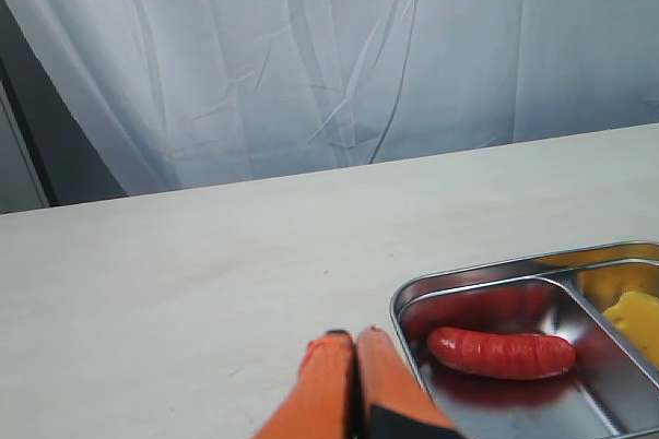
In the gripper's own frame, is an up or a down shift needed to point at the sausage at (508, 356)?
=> In gripper coordinates, the vertical direction toward the sausage at (508, 356) is down.
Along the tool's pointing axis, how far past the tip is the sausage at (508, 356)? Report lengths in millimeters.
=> Projected onto the approach axis, the distance from the fingertips to the sausage at (508, 356) comes to 196 mm.
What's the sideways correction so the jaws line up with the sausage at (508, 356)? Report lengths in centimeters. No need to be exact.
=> The lateral shift required before the jaws line up with the sausage at (508, 356) is 10 cm to the right.
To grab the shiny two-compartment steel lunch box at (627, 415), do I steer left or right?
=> Relative to my fingers, the shiny two-compartment steel lunch box at (627, 415) is on my right.
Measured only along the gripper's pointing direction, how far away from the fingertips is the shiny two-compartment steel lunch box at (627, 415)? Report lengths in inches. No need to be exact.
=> Only counting the approach direction, the shiny two-compartment steel lunch box at (627, 415) is forward of the fingertip plane by 6 in.
